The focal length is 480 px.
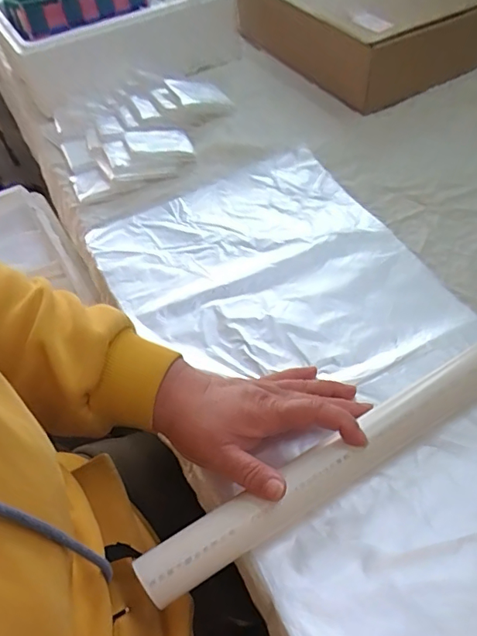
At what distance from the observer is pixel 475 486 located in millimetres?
352

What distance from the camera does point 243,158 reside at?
0.685 metres

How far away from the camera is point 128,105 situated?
748 millimetres

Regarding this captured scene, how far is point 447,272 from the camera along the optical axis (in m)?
0.518

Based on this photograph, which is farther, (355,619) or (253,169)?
(253,169)

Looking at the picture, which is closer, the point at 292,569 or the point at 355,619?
the point at 355,619

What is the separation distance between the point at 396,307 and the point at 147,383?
0.267 meters

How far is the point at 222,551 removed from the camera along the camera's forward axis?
0.305 meters

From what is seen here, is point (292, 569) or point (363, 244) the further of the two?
point (363, 244)

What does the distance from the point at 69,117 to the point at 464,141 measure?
0.524 meters

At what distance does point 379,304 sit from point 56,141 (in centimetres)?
52.8

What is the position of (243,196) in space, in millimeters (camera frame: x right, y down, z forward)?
(11, -133, 635)

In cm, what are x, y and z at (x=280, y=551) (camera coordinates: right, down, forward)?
(3.3, 17.6, 32.7)

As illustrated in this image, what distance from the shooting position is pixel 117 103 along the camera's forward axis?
0.757 meters

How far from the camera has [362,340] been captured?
46.7 cm

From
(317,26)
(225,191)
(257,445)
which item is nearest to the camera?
(257,445)

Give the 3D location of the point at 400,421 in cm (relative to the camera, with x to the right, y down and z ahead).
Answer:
(12.8, 8.3, 35.7)

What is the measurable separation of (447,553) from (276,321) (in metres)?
0.271

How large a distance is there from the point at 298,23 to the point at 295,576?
76.4 centimetres

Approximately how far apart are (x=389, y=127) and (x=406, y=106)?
0.052 meters

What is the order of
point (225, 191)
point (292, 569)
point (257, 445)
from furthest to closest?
1. point (225, 191)
2. point (257, 445)
3. point (292, 569)

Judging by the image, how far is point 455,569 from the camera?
0.999 feet

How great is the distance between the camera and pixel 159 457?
0.483m
